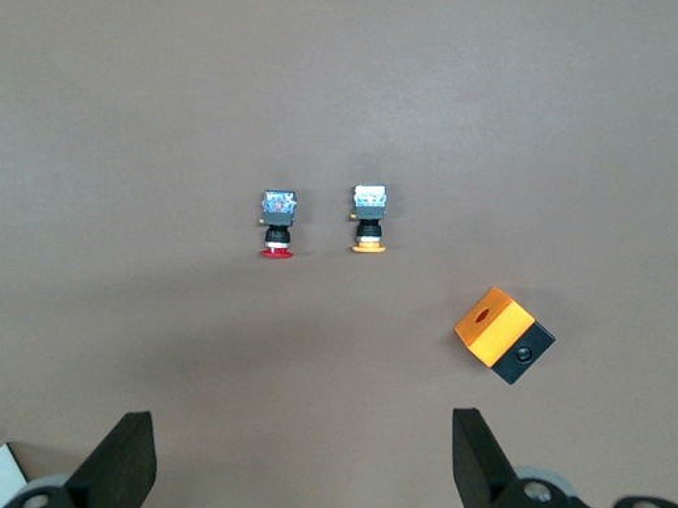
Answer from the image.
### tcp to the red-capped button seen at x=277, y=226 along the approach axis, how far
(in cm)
The along-axis distance from the fingertips to the red-capped button seen at x=277, y=226 works out to 42.9 cm.

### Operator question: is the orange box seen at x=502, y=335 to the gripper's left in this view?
No.

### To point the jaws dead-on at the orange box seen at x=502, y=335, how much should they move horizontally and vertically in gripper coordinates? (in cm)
To line the gripper up with the orange box seen at x=502, y=335 in its own frame, it should move 19.2 cm to the right and 9.2 cm down.

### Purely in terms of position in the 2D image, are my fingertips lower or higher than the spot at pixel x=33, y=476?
In the 2D image, the fingertips appear higher than the spot at pixel x=33, y=476.

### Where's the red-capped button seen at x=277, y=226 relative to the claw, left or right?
Relative to the end effector, the red-capped button seen at x=277, y=226 falls on the left.

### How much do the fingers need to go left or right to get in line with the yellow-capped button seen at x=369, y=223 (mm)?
Relative to the jaws, the side-to-side position of the yellow-capped button seen at x=369, y=223 is 53 mm to the right.

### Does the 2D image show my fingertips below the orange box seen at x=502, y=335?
Yes.

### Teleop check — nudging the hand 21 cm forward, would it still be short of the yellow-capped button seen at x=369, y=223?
Yes.

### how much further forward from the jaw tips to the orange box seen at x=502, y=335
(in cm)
For the fingertips to be even with the orange box seen at x=502, y=335, the arm must advance 37.0 cm.

